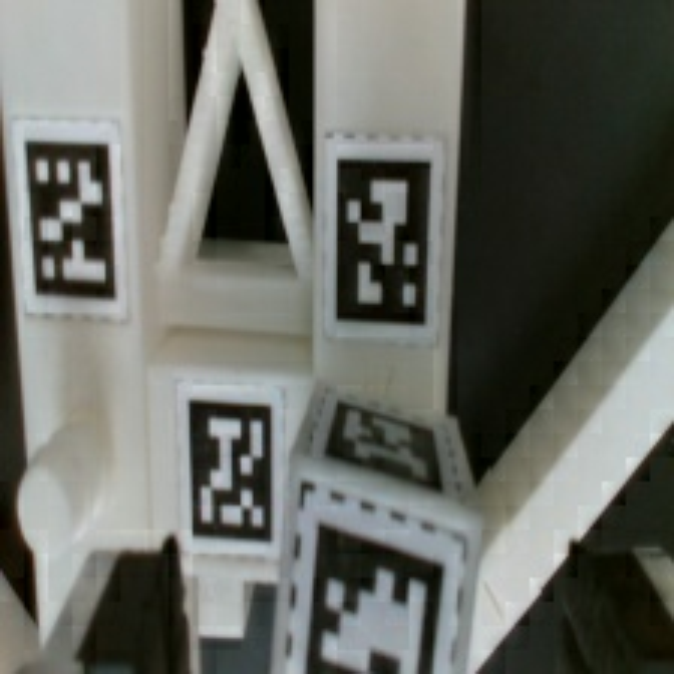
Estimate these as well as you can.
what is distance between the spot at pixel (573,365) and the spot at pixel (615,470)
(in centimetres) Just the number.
2.9
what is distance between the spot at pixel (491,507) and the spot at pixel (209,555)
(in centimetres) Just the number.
12.0
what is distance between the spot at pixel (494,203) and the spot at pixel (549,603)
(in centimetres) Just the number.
10.7
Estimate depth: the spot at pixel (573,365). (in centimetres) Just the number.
19.6
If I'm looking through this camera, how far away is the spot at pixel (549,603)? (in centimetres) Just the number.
21.9
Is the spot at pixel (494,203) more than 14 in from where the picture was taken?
Nope
